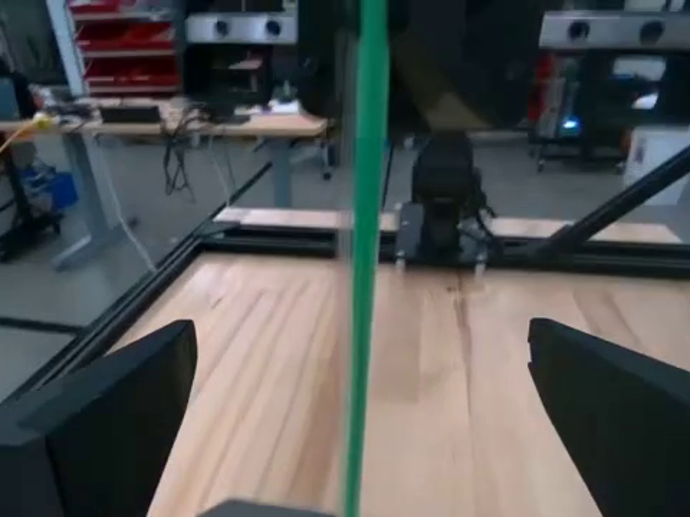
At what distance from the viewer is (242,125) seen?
80.00 inches

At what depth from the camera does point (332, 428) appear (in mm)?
409

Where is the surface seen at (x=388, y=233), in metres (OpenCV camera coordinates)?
(0.067, -0.039, 0.730)

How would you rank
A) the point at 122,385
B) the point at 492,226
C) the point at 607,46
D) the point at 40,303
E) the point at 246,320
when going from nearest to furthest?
the point at 122,385 → the point at 607,46 → the point at 246,320 → the point at 492,226 → the point at 40,303

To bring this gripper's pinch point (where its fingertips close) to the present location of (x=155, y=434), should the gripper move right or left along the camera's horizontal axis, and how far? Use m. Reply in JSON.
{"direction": "left", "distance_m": 0.040}

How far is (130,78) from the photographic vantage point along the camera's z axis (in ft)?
16.025

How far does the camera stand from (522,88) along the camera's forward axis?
143 millimetres

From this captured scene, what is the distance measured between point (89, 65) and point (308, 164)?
10.350 feet

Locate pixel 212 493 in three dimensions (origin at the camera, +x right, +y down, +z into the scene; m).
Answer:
(-0.103, 0.182, 0.353)

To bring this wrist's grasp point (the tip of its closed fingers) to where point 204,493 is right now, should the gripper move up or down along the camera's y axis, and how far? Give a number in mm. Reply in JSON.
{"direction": "down", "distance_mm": 162}

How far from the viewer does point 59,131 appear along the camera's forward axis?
2.152 metres

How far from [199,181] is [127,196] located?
57.5cm

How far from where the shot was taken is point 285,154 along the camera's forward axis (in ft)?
8.184

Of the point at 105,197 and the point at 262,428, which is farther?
the point at 105,197

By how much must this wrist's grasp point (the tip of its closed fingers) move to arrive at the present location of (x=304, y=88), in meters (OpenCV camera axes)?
(-0.019, -0.078, 0.048)

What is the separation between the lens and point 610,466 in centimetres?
8.3

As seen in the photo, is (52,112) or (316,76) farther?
(52,112)

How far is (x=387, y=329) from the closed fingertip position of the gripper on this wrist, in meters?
0.436

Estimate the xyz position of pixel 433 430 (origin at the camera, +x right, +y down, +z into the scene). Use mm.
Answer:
(77, 149, 406)

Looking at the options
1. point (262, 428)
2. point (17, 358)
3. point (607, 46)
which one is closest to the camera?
point (607, 46)

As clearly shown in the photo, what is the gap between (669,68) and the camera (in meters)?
0.151

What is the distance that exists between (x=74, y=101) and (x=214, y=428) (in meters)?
2.738

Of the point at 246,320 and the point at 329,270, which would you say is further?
the point at 329,270

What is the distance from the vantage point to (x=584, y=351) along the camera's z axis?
0.292ft

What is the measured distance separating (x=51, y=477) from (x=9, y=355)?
2.321 metres

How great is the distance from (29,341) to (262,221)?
175.2cm

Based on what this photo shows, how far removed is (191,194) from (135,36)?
2.399m
